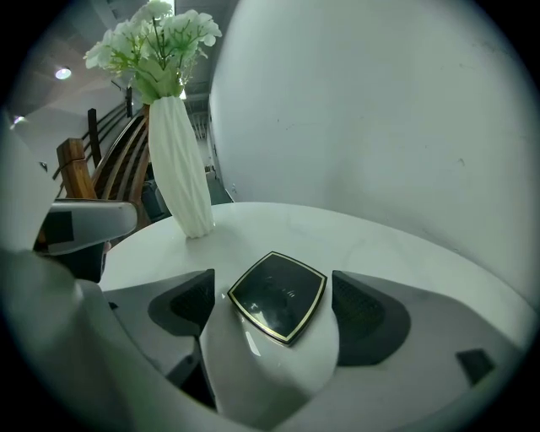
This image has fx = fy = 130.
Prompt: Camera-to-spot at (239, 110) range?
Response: 78.7 centimeters

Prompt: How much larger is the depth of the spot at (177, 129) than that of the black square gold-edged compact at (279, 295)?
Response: 2.6 centimeters

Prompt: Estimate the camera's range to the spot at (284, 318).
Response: 8.3 centimeters

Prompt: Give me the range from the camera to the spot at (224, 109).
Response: 120.0 centimeters

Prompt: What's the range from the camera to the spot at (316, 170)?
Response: 35.2 centimeters

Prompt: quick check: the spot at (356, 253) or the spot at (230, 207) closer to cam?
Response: the spot at (356, 253)

